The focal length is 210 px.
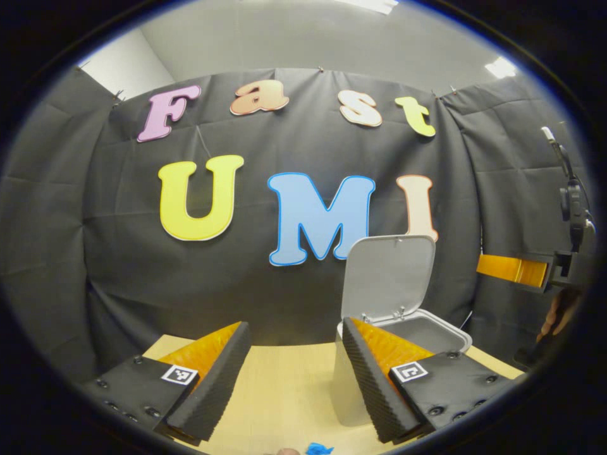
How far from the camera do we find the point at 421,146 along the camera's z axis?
2.480ft

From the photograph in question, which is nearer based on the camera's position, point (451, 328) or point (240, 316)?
point (451, 328)

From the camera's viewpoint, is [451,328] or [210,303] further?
[210,303]

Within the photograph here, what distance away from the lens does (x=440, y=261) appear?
726mm

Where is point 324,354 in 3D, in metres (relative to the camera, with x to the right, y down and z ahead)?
(0.083, 0.528, 0.608)

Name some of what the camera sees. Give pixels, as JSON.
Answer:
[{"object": "wooden desktop", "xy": [281, 392]}, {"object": "bin", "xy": [387, 282]}, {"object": "small blue scrap", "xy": [317, 448]}]

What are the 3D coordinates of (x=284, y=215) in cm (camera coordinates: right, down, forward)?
(-6.2, -4.6, 65.4)

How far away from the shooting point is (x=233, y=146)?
64.8 cm

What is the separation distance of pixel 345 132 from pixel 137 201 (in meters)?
0.868

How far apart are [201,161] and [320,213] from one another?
0.480 metres

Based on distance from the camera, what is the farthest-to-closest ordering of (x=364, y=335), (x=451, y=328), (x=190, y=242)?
(x=190, y=242), (x=451, y=328), (x=364, y=335)

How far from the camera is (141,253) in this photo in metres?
0.576

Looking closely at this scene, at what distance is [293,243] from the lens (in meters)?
0.654

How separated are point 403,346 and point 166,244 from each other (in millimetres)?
743

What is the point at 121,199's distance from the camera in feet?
1.852

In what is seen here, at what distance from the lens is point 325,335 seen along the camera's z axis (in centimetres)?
68.1

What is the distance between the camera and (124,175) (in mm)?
570

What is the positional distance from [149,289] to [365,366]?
0.824 metres
